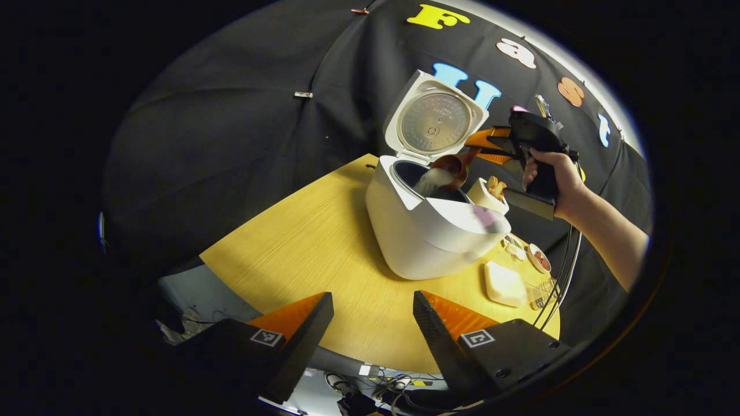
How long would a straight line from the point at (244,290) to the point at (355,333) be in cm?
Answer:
I'd say 18.8 centimeters.
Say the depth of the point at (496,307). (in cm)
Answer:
Around 34.8 centimeters.
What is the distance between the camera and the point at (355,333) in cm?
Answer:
Close to 22.8 centimeters.
